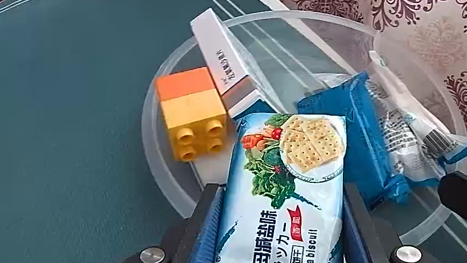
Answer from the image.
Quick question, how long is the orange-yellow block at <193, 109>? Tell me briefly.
A ruler laid along the orange-yellow block at <193, 109> would read about 1.8 in.
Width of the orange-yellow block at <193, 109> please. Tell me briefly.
The estimated width of the orange-yellow block at <193, 109> is 1.3 in.
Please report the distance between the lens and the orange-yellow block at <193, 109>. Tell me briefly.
The orange-yellow block at <193, 109> appears at a camera distance of 6.6 in.
